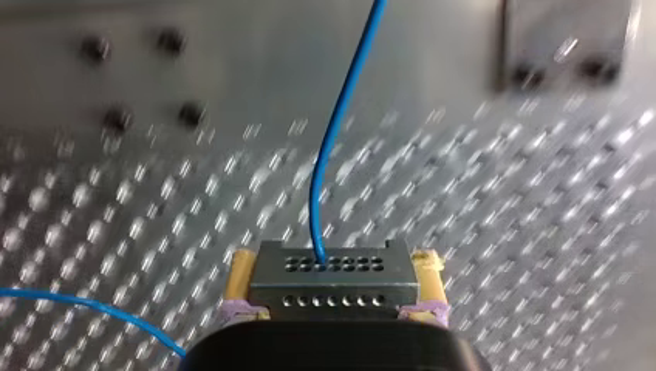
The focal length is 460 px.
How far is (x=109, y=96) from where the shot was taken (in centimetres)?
18.9

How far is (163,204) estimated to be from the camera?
0.703ft

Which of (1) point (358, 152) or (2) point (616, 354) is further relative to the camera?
(2) point (616, 354)

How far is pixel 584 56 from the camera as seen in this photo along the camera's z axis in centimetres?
18.6

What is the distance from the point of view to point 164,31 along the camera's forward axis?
0.179 m

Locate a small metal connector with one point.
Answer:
(333, 282)

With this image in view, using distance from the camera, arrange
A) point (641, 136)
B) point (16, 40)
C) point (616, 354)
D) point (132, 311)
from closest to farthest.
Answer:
point (16, 40)
point (641, 136)
point (132, 311)
point (616, 354)

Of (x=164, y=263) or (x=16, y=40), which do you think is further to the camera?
(x=164, y=263)

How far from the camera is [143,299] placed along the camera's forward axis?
0.785 ft

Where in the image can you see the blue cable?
(325, 153)

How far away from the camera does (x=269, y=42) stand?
183mm

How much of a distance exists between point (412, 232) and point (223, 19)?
0.419 ft

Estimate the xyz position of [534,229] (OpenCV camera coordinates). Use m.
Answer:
(0.101, 0.015, 0.231)

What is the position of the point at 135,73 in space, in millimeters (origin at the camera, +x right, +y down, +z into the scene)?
(-77, -50, 185)

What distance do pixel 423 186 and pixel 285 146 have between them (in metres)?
0.066

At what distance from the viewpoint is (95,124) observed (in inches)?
7.67

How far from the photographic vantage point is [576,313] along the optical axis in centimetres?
25.9

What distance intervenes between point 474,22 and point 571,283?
0.491 ft

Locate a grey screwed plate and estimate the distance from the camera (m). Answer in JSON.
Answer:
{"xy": [568, 39], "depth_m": 0.182}

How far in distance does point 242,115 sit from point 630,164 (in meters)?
0.178
